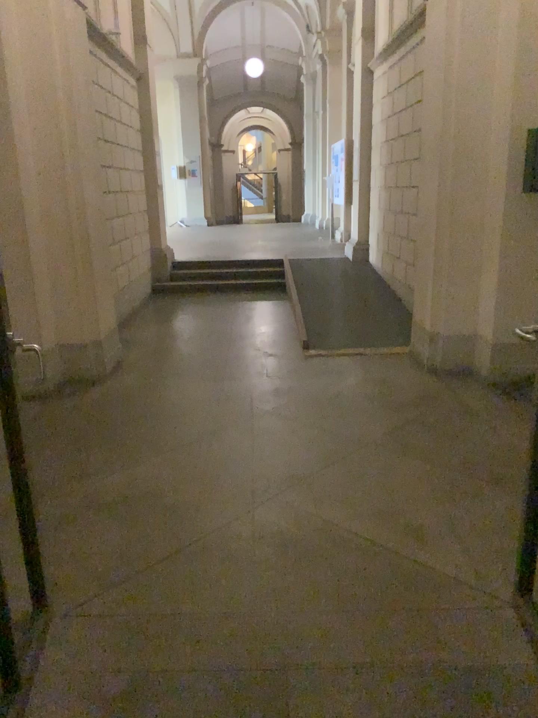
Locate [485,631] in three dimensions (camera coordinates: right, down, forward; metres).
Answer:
(0.74, 0.96, 2.03)

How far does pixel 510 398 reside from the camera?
416 centimetres

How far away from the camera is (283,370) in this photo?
4.91 m

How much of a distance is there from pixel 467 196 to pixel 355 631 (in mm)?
3339

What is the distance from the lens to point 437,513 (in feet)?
9.02

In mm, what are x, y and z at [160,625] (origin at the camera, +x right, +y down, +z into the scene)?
(-381, 965, 2094)

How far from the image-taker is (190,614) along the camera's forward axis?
2145 millimetres

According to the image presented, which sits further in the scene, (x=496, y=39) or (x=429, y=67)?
(x=429, y=67)

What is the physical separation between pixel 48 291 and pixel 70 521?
220 cm

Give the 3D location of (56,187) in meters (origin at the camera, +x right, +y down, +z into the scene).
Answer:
(-1.54, -1.19, 4.33)

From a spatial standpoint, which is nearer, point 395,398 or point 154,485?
point 154,485

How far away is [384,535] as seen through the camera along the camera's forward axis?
2.59 m

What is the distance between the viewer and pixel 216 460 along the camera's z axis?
11.0 ft

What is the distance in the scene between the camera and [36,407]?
163 inches

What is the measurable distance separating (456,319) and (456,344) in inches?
8.0

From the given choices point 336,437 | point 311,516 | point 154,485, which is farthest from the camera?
point 336,437

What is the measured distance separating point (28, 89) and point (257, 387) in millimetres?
2616

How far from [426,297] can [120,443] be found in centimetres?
267

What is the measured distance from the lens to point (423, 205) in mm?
4770

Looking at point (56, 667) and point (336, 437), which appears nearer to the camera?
point (56, 667)

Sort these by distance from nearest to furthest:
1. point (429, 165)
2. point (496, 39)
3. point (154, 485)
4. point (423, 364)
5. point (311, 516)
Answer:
point (311, 516) < point (154, 485) < point (496, 39) < point (429, 165) < point (423, 364)

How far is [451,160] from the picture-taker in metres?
4.40

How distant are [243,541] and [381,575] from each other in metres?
0.60
